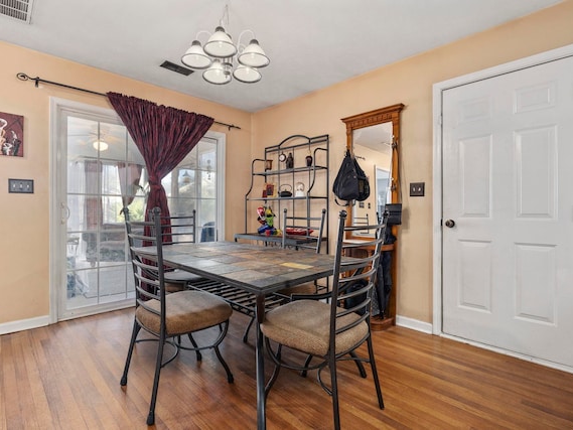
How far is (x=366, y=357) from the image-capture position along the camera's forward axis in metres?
2.21

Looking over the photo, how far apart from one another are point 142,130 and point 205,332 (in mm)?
2209

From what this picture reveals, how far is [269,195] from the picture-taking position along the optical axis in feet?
13.2

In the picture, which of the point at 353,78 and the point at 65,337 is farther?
the point at 353,78

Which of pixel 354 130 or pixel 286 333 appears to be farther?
pixel 354 130

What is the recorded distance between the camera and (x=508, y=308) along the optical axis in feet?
7.62

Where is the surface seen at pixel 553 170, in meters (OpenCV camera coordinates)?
(1.82, -0.30, 2.15)

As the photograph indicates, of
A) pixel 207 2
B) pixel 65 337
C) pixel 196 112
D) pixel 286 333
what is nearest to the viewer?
pixel 286 333

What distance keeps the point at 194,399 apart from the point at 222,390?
161mm

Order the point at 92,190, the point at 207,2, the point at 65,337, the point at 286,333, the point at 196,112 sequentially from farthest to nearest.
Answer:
the point at 196,112, the point at 92,190, the point at 65,337, the point at 207,2, the point at 286,333

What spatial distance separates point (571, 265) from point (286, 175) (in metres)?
2.83

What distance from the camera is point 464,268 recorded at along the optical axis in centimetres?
253

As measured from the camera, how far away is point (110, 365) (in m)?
1.98

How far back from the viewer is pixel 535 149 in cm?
221

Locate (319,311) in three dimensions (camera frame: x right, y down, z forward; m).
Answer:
(0.18, 0.53, 1.66)

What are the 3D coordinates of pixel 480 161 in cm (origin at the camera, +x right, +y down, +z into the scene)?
(153, -42, 245)

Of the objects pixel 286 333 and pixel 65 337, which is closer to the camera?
pixel 286 333

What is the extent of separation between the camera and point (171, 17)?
2.18 m

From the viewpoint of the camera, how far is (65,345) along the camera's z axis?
88.7 inches

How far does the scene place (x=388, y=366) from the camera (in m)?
2.09

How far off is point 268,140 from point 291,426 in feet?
11.3

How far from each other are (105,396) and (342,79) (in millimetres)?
3359

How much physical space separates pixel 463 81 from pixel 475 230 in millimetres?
1209
